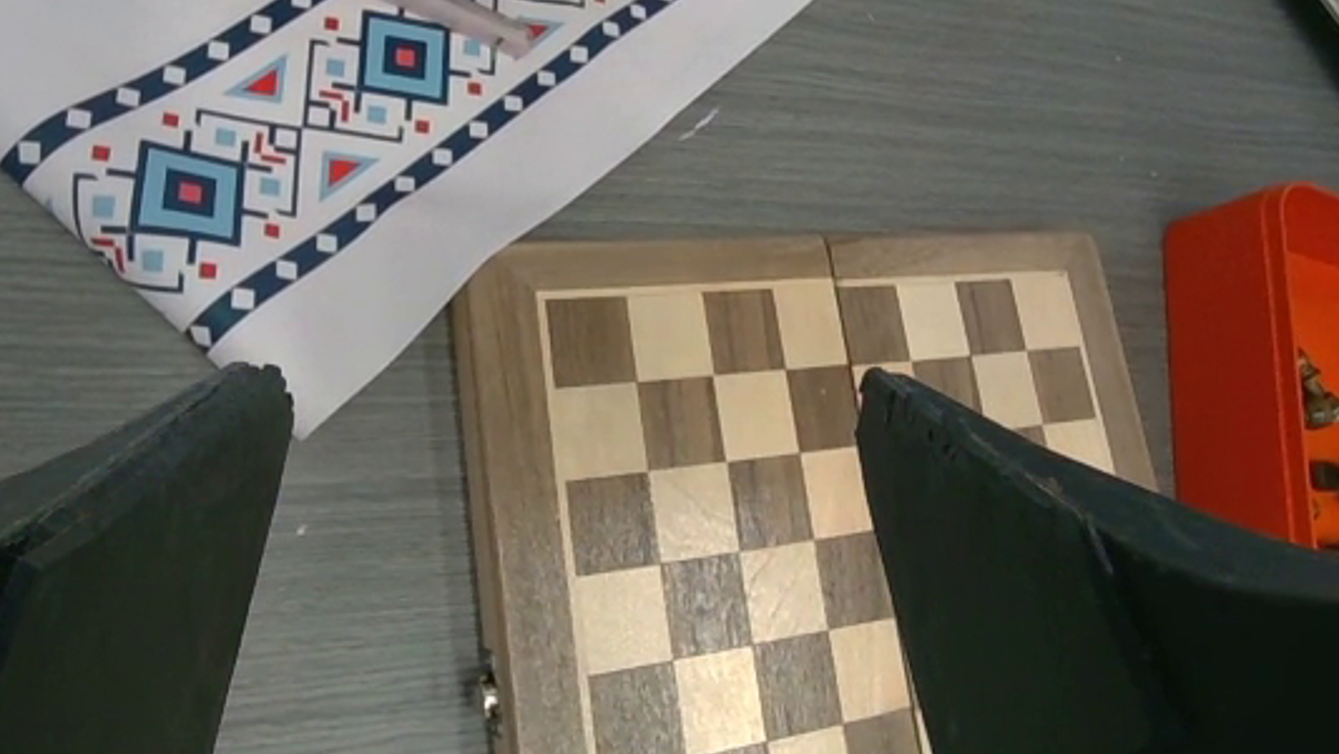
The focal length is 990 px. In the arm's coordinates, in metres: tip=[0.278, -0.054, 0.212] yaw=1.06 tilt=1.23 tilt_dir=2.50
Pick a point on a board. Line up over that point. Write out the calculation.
Board: pixel (694, 644)
Going straight down, the gripper lands at: (379, 503)
Offset right in the image ≈ 0.101 m
Offset up in the image ≈ -0.045 m
Image right, in the arm's axes = (cos(yaw), sin(yaw)) = (cos(1.06), sin(1.06)) = (0.489, 0.872)
Image up, in the arm's axes = (-sin(yaw), cos(yaw)) = (-0.872, 0.489)
Move = offset right × image right + offset up × image up = 0.101 × (0.489, 0.872) + (-0.045) × (-0.872, 0.489) = (0.089, 0.066) m
Goal = tip + move = (0.278, -0.054) + (0.089, 0.066) = (0.367, 0.012) m
Length of the move = √(0.089² + 0.066²) = 0.111 m
Lined up to begin with (within 0.02 m)? 0.111 ≥ 0.02, so no
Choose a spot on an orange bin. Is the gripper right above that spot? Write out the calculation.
Orange bin: pixel (1279, 272)
Going straight down, the gripper lands at: (379, 503)
Offset right in the image ≈ 0.372 m
Offset up in the image ≈ 0.101 m
Image right, in the arm's axes = (cos(yaw), sin(yaw)) = (cos(1.06), sin(1.06)) = (0.489, 0.872)
Image up, in the arm's axes = (-sin(yaw), cos(yaw)) = (-0.872, 0.489)
Move = offset right × image right + offset up × image up = 0.372 × (0.489, 0.872) + 0.101 × (-0.872, 0.489) = (0.094, 0.374) m
Goal = tip + move = (0.278, -0.054) + (0.094, 0.374) = (0.372, 0.320) m
Length of the move = √(0.094² + 0.374²) = 0.386 m
Lined up (within 0.02 m)? 0.386 ≥ 0.02, so no
